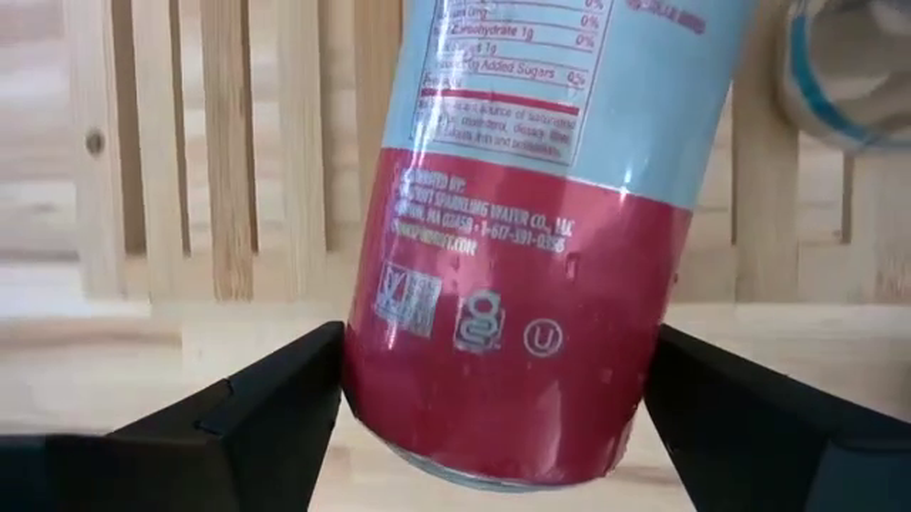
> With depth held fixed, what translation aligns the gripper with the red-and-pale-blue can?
You'd go 0.003 m to the right and 0.032 m up.
